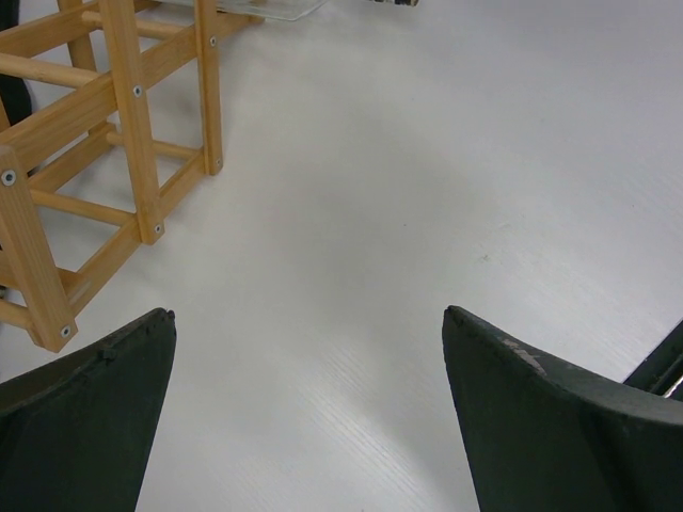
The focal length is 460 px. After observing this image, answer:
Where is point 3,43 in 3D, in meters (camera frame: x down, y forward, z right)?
(-0.143, 0.292, -0.226)

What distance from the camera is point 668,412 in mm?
71

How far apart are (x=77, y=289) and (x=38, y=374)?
0.667ft

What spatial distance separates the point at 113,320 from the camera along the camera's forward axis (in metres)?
0.419

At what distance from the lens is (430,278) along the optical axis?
399mm

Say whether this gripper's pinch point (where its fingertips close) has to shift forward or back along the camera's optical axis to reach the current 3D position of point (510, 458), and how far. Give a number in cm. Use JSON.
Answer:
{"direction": "back", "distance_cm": 4.8}

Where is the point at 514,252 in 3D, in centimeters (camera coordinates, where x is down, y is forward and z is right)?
(-0.3, 39.6, 14.5)

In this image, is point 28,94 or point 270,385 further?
point 28,94

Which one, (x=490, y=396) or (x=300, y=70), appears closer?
(x=490, y=396)

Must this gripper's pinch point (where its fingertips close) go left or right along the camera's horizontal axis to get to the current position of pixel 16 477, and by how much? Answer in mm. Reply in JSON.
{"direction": "left", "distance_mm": 37}

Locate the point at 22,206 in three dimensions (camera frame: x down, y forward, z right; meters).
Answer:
(-0.023, 0.207, -0.150)

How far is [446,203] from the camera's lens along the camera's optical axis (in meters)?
0.405

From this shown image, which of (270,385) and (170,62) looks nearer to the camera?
(170,62)

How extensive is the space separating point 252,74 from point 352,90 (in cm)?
9.8

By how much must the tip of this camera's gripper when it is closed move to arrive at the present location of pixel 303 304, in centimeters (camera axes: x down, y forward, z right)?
(2.4, 25.7, -2.2)

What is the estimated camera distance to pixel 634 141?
397mm

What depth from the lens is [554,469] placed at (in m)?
0.084

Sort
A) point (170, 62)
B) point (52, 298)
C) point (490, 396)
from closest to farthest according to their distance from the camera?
point (490, 396) < point (52, 298) < point (170, 62)

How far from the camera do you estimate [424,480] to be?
1.253ft

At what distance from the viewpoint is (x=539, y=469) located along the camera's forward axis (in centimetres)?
8.9

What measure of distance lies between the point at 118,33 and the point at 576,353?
397mm

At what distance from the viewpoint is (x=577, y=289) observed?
0.388 m

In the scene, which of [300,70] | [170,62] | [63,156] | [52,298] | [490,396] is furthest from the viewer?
[300,70]

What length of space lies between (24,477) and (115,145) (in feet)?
1.425

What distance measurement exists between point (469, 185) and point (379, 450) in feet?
0.781

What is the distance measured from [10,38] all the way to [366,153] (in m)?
0.279

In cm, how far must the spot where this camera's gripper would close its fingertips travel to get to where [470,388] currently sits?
5.4
